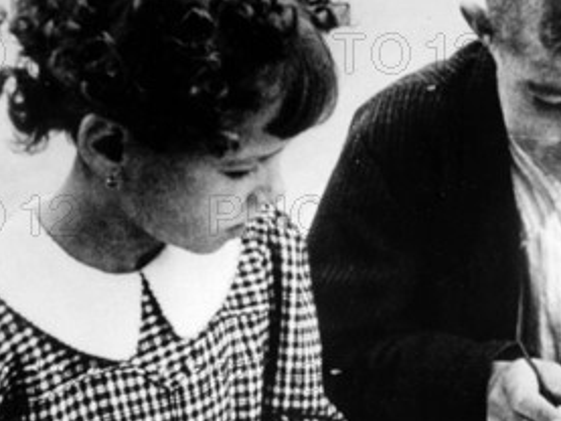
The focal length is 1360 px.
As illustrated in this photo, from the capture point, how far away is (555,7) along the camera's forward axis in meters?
0.97

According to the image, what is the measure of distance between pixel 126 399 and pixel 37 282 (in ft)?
0.33

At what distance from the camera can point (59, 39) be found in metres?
0.86

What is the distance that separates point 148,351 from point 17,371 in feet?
0.30

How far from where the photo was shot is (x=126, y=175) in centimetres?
86

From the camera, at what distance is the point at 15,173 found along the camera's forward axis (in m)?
0.92

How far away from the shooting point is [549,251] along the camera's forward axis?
1097 millimetres

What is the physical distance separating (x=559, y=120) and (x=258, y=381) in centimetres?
30

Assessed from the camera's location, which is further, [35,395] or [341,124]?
[341,124]

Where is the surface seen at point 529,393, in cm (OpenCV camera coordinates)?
(18, 13, 94)

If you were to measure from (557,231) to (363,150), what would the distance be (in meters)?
0.18

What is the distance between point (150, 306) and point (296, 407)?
0.16 meters

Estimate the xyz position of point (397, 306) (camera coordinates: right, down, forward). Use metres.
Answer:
(0.09, 0.08, 1.07)

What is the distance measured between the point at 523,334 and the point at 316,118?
0.33m

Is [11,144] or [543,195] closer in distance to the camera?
[11,144]

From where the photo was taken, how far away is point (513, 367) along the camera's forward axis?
996 millimetres

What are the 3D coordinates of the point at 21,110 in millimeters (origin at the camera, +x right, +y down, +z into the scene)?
(-168, -65, 910)

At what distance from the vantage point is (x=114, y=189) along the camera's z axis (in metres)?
0.87

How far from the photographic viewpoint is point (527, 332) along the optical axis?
3.59 feet

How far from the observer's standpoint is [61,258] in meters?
0.87
